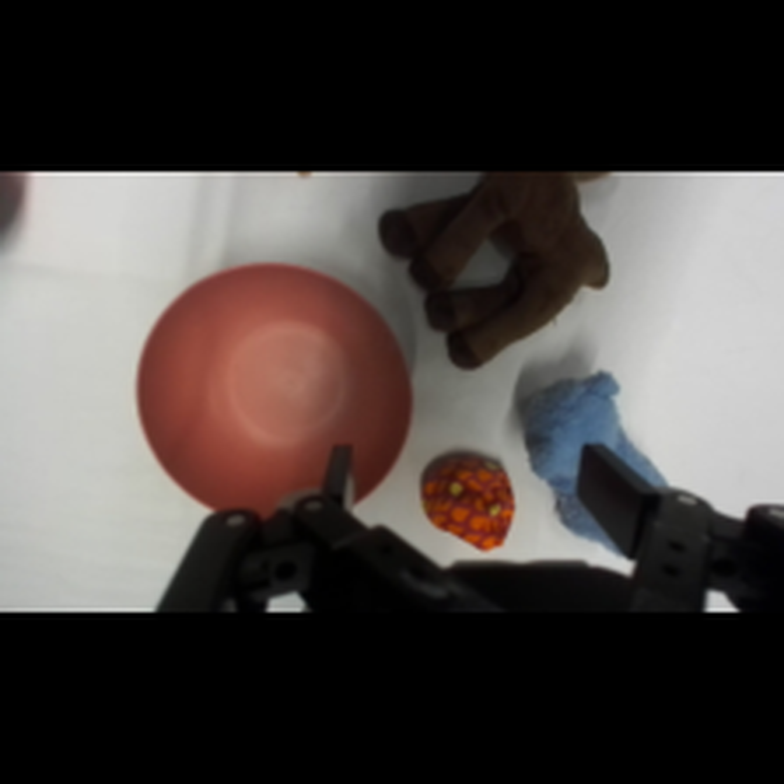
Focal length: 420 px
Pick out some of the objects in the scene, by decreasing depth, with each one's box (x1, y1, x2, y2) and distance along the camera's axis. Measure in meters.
- red bowl: [136, 266, 413, 518]; 0.329 m
- orange patterned ball: [424, 455, 514, 553]; 0.313 m
- blue cloth: [525, 374, 665, 553]; 0.275 m
- brown stuffed animal: [382, 172, 609, 368]; 0.261 m

